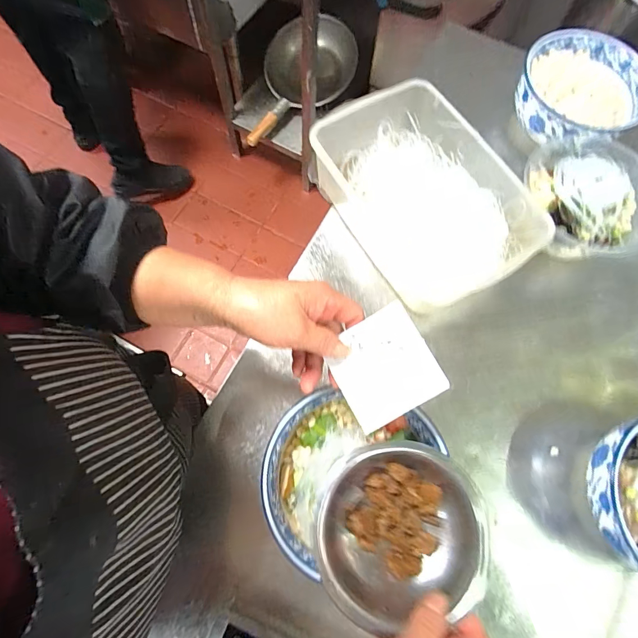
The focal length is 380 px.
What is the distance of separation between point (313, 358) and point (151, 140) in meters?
1.459

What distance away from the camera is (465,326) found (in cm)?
48.3

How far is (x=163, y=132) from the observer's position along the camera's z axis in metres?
1.461

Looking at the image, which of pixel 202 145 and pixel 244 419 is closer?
pixel 244 419

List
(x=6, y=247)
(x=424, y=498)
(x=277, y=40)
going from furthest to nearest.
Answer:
(x=277, y=40)
(x=424, y=498)
(x=6, y=247)

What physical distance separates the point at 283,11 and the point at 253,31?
0.111 metres

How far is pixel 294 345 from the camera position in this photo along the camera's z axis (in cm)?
28.0

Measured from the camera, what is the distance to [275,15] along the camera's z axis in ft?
3.929

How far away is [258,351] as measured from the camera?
1.532 ft

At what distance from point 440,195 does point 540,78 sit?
0.742ft

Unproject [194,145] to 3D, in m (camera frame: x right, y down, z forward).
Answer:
(-0.481, -0.672, 1.451)

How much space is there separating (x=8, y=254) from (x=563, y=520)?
1.881ft

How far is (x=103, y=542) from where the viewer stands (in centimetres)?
19.2

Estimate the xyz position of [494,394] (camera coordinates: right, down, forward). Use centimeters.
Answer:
(21.1, 9.1, 45.2)

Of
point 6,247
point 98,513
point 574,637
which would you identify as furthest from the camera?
point 574,637

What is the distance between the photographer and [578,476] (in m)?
0.433

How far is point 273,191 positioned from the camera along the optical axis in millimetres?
1413

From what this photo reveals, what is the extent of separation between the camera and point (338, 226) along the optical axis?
1.677 feet

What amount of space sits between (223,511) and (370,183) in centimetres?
44.9

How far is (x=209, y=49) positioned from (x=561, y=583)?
145.8 centimetres

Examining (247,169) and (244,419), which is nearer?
(244,419)

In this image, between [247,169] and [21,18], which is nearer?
[21,18]

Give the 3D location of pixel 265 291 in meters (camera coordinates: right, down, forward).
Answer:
(-0.040, -0.020, 0.282)
